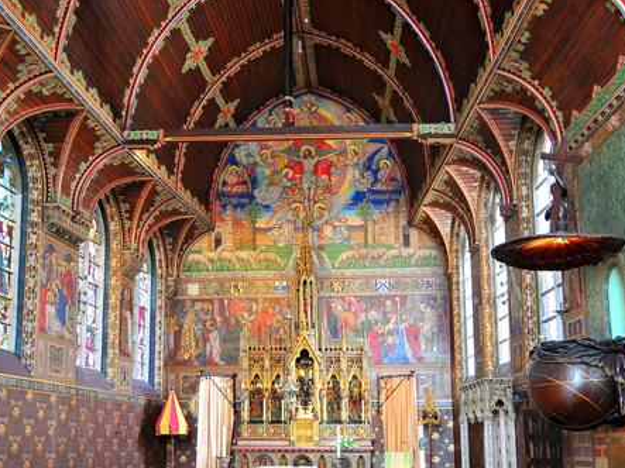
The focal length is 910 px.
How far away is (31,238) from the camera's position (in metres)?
17.9

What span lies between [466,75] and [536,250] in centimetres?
582

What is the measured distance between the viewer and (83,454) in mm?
19856

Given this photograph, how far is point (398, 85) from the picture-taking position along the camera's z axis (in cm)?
2273

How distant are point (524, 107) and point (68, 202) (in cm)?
936

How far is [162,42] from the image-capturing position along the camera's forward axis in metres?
19.1

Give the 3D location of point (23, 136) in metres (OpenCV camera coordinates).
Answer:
(-5.59, -1.90, 17.88)

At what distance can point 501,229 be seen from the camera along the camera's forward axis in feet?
66.9

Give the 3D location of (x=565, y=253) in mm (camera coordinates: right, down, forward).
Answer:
(3502, 264, 12530)

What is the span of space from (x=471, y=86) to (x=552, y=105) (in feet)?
8.34

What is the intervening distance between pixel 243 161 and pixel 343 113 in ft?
10.9

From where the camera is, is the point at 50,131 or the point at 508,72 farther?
the point at 50,131

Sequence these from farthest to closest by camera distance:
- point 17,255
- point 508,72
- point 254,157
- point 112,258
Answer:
1. point 254,157
2. point 112,258
3. point 17,255
4. point 508,72

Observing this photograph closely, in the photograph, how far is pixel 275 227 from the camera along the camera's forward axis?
26562 millimetres

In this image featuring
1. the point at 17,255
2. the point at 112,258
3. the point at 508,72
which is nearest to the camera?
the point at 508,72

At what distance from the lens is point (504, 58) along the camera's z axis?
14.2 metres

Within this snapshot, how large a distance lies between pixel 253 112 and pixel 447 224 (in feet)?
22.0

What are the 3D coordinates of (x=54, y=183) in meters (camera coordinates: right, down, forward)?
(-5.15, -1.00, 18.43)

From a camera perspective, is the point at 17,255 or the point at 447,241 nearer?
the point at 17,255

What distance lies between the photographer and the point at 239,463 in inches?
909

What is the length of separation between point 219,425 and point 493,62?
13178mm

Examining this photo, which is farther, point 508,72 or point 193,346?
point 193,346

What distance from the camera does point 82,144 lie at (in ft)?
61.1
